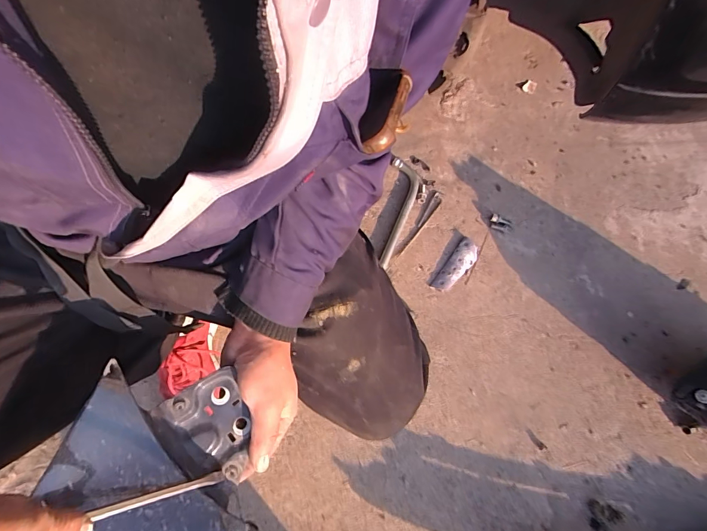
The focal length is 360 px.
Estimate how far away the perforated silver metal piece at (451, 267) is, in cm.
78.7
